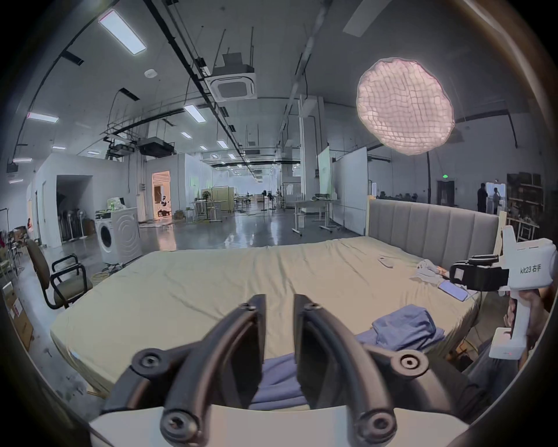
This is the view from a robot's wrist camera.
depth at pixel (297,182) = 24.1 feet
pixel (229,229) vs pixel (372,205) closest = pixel (372,205)
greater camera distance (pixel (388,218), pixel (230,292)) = pixel (388,218)
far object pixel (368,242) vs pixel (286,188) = pixel (286,188)
